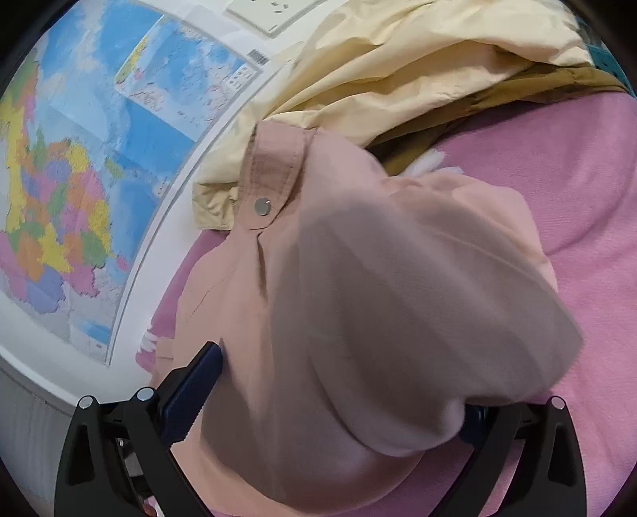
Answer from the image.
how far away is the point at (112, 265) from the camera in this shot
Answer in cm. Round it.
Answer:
36 centimetres
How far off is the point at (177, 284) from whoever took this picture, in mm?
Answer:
406 millimetres
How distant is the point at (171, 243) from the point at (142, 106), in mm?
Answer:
245 millimetres
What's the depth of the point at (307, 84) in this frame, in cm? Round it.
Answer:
15 centimetres
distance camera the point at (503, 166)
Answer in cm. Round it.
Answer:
10 centimetres
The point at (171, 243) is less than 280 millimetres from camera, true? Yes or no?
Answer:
No
